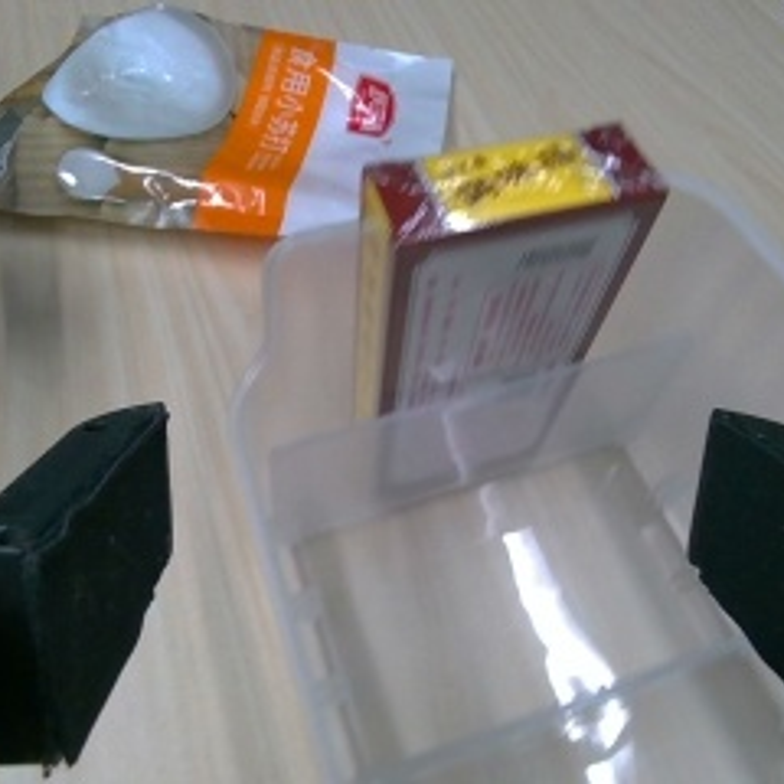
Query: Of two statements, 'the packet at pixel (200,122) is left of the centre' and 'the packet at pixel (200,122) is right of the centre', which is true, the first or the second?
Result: The first.
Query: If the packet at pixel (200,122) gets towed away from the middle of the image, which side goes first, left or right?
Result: Left.
